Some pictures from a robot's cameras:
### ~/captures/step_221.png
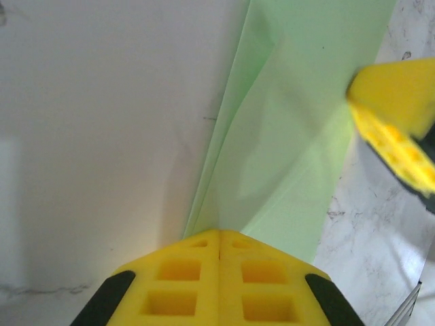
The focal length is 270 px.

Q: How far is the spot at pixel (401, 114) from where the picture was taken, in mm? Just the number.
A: 104
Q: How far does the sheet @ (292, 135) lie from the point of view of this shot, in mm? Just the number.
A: 107
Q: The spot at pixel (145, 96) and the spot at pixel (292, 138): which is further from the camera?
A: spot at pixel (292, 138)
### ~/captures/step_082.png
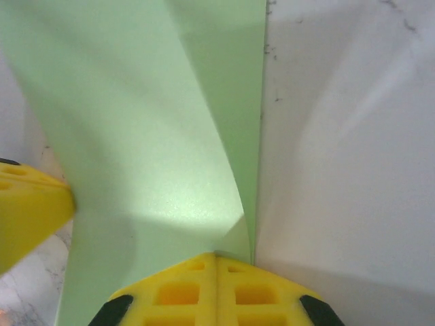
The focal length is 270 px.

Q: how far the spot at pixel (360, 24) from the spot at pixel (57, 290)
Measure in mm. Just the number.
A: 163
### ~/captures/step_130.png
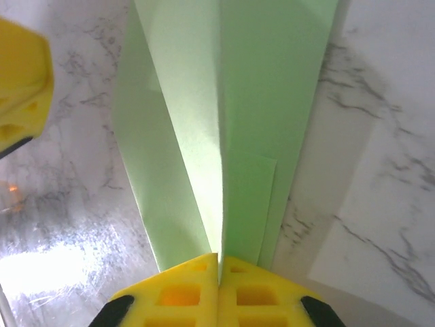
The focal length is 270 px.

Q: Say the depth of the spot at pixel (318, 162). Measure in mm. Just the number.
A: 77
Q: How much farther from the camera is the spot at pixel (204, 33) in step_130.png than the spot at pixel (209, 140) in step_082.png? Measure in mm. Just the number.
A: 25
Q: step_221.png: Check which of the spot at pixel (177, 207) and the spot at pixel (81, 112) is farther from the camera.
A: spot at pixel (177, 207)
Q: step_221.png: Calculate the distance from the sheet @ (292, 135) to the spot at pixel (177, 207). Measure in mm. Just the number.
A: 56
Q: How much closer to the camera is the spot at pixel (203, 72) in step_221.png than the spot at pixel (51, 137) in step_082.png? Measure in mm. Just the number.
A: 42
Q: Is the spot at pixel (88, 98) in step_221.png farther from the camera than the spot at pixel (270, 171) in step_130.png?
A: Nope.
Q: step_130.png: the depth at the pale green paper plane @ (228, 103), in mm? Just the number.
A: 93
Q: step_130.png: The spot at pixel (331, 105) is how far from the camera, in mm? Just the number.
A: 74
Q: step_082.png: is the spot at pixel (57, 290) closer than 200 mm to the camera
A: Yep.
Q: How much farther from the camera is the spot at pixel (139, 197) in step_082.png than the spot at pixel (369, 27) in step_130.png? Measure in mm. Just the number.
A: 23
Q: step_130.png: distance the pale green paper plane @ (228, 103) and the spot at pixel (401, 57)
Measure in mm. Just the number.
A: 50
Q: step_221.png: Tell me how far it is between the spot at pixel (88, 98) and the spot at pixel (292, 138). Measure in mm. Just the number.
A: 77
